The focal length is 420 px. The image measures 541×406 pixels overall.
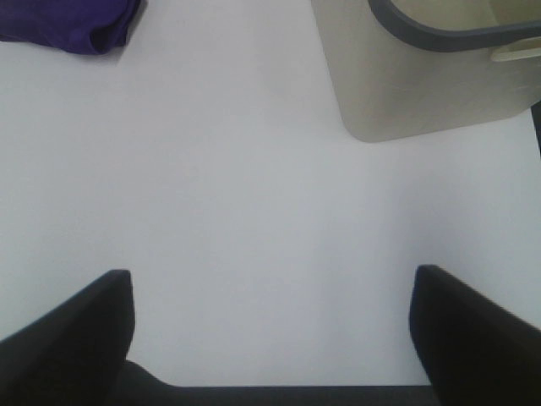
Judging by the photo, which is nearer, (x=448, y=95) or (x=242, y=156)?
(x=448, y=95)

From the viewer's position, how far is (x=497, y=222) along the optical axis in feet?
1.52

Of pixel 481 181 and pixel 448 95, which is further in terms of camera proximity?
pixel 481 181

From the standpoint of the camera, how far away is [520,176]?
1.578ft

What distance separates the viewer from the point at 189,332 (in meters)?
0.41

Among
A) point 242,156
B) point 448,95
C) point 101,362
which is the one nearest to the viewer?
point 101,362

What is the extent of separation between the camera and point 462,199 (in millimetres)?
469

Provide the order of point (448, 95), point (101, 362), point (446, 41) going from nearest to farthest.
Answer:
1. point (101, 362)
2. point (446, 41)
3. point (448, 95)

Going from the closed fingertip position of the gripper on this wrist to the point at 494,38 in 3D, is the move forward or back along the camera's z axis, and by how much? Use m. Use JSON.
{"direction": "forward", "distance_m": 0.153}

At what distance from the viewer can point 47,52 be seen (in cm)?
50.2

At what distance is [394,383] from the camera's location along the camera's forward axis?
0.40 meters

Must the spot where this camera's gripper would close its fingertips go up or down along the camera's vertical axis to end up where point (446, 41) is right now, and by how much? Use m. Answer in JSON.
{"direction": "up", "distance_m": 0.124}

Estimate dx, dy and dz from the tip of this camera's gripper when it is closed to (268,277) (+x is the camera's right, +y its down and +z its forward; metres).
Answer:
(-0.003, 0.059, 0.310)

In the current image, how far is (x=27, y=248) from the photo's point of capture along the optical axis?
1.402 ft

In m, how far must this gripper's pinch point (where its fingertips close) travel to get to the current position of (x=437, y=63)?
0.25

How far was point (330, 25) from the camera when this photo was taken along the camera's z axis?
1.461ft

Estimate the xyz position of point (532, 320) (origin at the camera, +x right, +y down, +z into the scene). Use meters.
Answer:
(0.263, 0.133, 0.429)

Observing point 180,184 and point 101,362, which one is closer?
point 101,362

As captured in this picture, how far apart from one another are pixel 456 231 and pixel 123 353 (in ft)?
1.37

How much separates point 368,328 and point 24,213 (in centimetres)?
36.8

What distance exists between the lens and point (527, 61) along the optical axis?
332 millimetres

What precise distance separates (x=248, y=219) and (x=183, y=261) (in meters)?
0.08

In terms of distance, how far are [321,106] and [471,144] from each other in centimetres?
17.7

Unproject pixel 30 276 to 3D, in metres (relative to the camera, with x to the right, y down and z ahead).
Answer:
(-0.235, 0.086, 0.419)

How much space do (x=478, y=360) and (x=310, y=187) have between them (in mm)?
379

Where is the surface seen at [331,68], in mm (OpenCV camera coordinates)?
(70, -137, 485)

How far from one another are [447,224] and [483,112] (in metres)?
0.12
